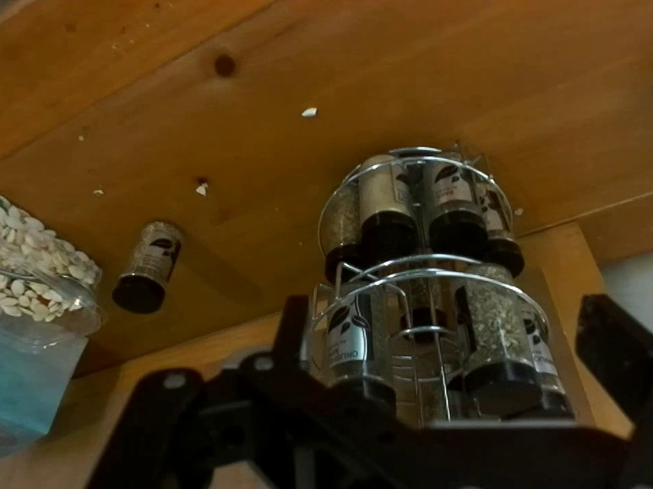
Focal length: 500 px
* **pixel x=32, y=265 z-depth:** 536 mm
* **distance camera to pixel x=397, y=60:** 388 mm
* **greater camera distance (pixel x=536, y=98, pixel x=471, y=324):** pixel x=536, y=98
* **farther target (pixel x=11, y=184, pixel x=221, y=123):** pixel x=11, y=184
